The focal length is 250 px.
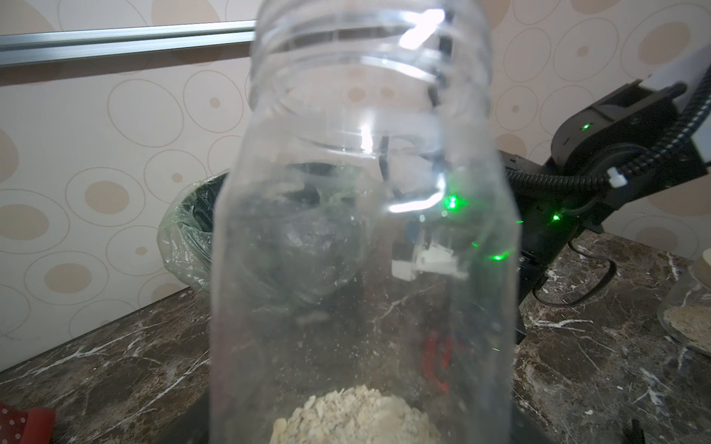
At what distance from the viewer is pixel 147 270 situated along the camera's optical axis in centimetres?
52.1

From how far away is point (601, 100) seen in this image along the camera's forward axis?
205 mm

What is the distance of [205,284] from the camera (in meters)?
0.240

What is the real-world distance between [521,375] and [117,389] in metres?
0.580

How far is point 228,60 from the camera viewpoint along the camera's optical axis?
47.5cm

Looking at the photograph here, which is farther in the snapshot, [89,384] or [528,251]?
[89,384]

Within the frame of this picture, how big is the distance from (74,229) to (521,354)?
29.56 inches

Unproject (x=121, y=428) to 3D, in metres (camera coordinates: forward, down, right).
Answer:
(0.328, 0.257, -0.306)

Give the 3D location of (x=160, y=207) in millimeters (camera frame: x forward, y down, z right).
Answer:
(500, -26, -385)

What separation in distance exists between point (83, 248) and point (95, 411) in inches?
10.38

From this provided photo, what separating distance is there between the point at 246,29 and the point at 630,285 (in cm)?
78.8

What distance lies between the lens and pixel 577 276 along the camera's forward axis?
448 mm

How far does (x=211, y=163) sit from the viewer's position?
0.523m

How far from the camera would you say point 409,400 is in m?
0.086

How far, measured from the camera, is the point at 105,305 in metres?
0.498

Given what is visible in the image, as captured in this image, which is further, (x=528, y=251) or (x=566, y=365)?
(x=566, y=365)

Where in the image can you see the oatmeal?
(354, 415)

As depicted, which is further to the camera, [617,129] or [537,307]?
[537,307]
